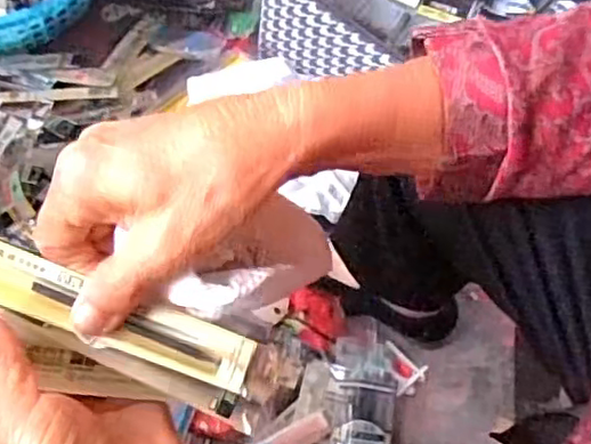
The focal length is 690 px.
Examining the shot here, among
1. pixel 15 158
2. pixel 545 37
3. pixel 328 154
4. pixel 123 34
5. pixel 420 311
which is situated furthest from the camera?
pixel 123 34

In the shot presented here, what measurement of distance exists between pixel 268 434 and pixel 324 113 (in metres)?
0.513

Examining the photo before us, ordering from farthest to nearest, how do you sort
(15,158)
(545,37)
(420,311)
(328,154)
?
(15,158) → (420,311) → (545,37) → (328,154)

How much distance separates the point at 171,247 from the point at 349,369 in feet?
1.672

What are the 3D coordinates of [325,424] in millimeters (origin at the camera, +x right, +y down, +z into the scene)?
(31, 208, 710)

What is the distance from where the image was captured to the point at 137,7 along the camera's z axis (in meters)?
0.965

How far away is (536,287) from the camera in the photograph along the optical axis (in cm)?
40.5

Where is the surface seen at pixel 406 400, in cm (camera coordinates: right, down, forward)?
(11.8, 18.9, 73.5)

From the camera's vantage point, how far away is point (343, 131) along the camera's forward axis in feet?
0.866

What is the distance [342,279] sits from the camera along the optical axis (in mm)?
735

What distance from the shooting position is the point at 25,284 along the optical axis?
0.932ft

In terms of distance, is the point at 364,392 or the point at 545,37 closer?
the point at 545,37

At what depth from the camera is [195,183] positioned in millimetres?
248

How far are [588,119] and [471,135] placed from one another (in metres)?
0.052

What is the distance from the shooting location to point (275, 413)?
728mm

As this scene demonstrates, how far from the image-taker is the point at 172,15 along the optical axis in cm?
93.6

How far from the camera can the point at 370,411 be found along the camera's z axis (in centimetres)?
71.1

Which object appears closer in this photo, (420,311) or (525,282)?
(525,282)

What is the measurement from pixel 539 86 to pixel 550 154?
0.110 ft

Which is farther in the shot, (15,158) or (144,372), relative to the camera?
(15,158)

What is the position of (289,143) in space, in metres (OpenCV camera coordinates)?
(-0.002, -0.029, 0.257)

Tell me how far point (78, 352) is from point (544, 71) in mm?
224

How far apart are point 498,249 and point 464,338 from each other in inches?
14.67
